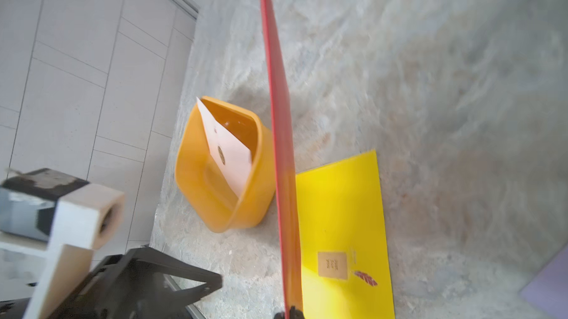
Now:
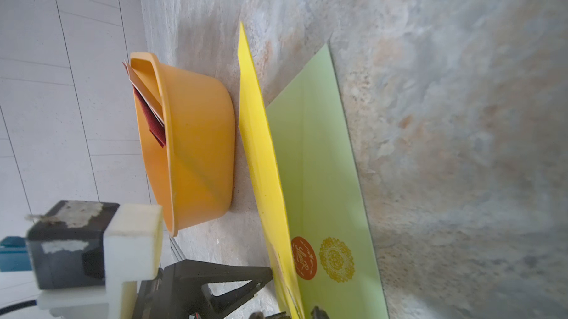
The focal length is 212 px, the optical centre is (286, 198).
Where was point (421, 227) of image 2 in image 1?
[406, 243]
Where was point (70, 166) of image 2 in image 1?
[69, 154]
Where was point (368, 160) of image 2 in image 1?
[383, 209]
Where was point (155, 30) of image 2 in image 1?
[203, 76]
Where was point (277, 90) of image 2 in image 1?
[329, 160]
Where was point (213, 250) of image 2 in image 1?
[220, 260]
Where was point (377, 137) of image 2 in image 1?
[389, 199]
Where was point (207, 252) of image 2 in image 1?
[208, 263]
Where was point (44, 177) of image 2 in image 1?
[38, 157]
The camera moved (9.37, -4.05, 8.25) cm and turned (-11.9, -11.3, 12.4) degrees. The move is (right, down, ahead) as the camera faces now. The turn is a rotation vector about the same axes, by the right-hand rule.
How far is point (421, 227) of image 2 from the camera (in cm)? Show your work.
Same point in image 1: (406, 243)
Lens distortion: small
Without the rotation = (406, 243) rotated by (11.9, 11.3, -12.4) degrees = (470, 167)
Parallax in y = 167 − 227 = -60 px
Pixels from centre = 167 − 198 = -31 px
Depth = (focal length × move down − pixels from centre × move ahead) ÷ parallax = (212 × (-4.05) − (-31) × 8.25) ÷ (-60) = (-858.6 − (-255.75)) ÷ (-60) = -602.85 ÷ (-60) = 10.0 cm
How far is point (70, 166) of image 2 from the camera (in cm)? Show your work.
Same point in image 1: (69, 154)
Lens distortion: small
Without the rotation = (69, 154) rotated by (11.9, 11.3, -12.4) degrees = (127, 156)
Parallax in x = 127 − 70 = 57 px
Pixels from centre = 127 − 286 = -159 px
Depth = (focal length × move right − pixels from centre × move ahead) ÷ parallax = (212 × 9.37 − (-159) × 8.25) ÷ 57 = (1986.44 − (-1311.75)) ÷ 57 = 3298.19 ÷ 57 = 57.9 cm
